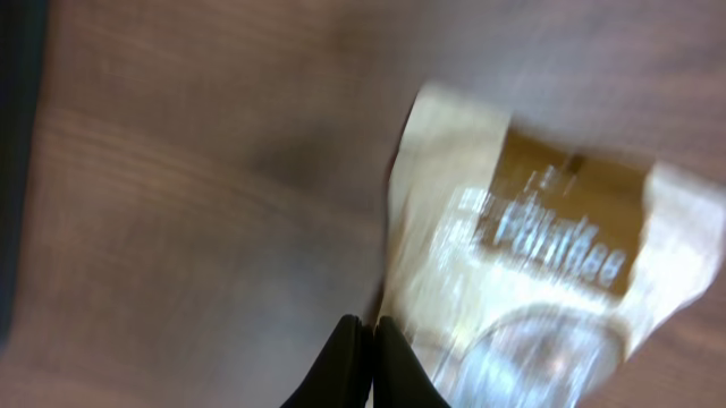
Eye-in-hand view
Question: Depth to point (242, 102), please.
Answer: 18.3 centimeters

Question: Depth estimate for point (318, 173), please.
Answer: 18.8 centimeters

Question: What's the distance to point (564, 316) from the camera position?
Answer: 16.5 centimeters

Question: What distance is there between point (79, 27) and point (318, 173)?
Answer: 13.8 centimeters

Question: is the camera less than 10 centimeters away from point (50, 77)
Write 1 for yes and 0 for no.
Answer: 0

